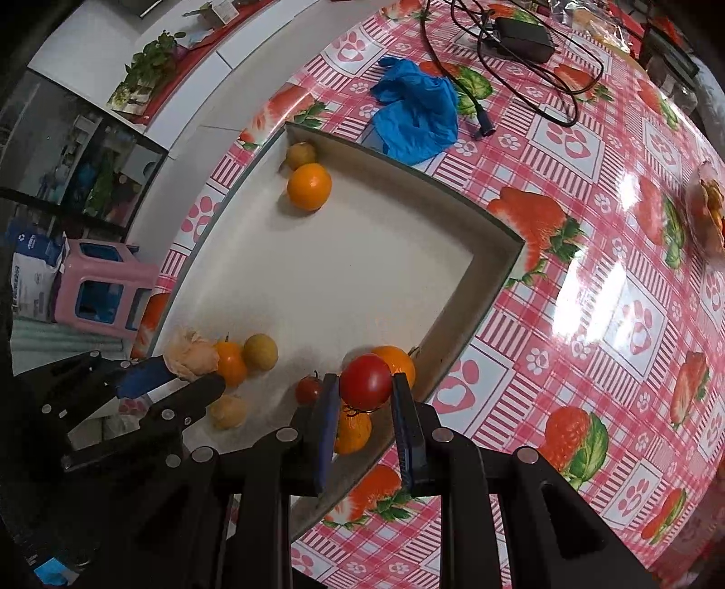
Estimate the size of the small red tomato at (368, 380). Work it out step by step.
Real size ≈ 2.4 cm
Endpoints: (346, 403), (386, 363)
Size in the image = √((386 - 346)² + (403 - 363)²) = 57 px
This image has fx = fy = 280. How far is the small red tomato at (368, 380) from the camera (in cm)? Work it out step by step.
Distance = focal length × real size / size in the image = 280 × 2.4 / 57 = 11.8 cm
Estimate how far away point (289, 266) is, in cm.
21.0
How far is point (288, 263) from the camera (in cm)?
21.1
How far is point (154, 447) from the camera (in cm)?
8.4
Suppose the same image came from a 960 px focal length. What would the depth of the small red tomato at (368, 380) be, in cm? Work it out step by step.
Distance = focal length × real size / size in the image = 960 × 2.4 / 57 = 40.4 cm
